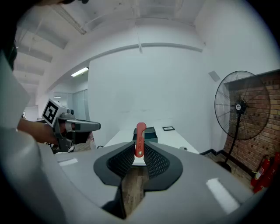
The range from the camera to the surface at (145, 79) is 35.9 inches.
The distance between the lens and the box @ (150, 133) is 27.7 inches.
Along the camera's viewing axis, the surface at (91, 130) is 6.9 inches out.
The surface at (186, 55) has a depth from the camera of 32.4 inches.
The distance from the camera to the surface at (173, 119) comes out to 36.3 inches.
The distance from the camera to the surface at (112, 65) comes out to 36.6 inches.
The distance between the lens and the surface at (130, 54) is 35.3 inches.
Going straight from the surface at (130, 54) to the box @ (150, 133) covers 48.5 inches.
